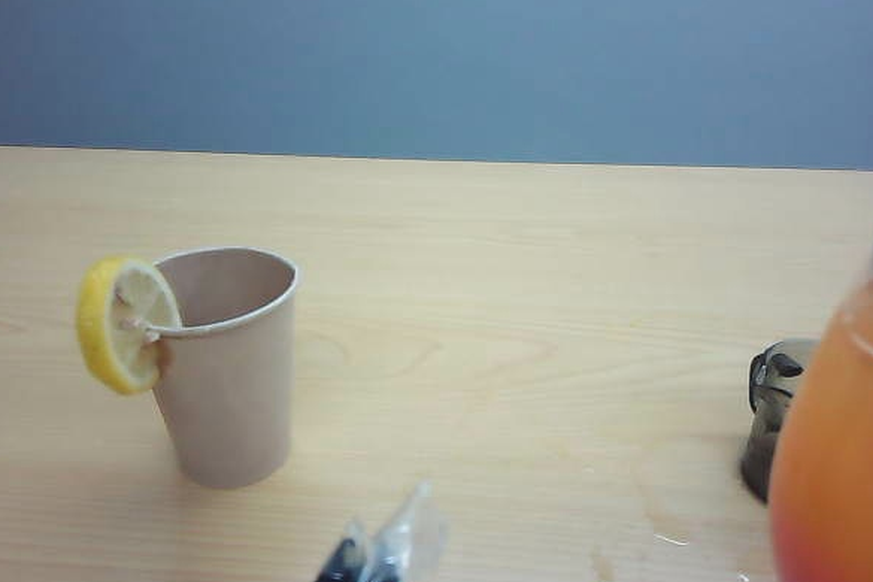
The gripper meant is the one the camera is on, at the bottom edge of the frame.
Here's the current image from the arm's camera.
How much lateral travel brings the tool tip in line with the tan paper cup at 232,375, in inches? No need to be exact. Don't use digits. Left by three inches
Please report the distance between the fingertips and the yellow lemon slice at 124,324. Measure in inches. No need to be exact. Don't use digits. Seven inches
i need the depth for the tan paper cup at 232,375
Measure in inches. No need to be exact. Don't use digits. Eleven inches
